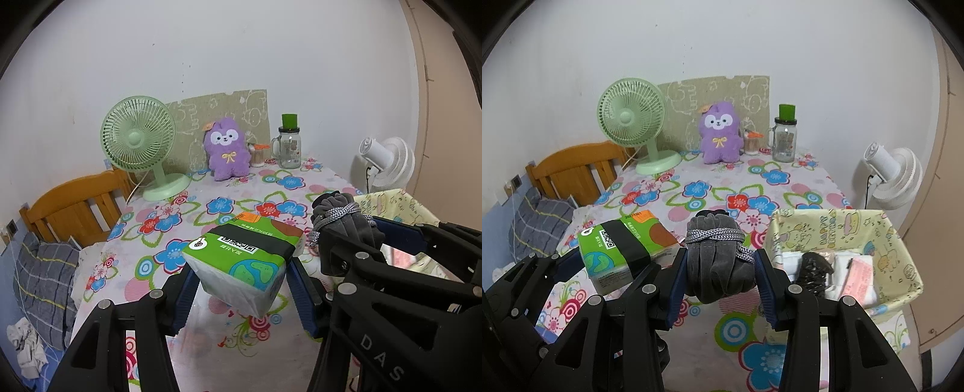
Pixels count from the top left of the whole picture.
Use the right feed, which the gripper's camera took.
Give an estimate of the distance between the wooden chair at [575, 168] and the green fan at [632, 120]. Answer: about 60.2 cm
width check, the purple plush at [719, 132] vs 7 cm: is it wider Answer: yep
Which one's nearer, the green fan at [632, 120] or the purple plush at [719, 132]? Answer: the green fan
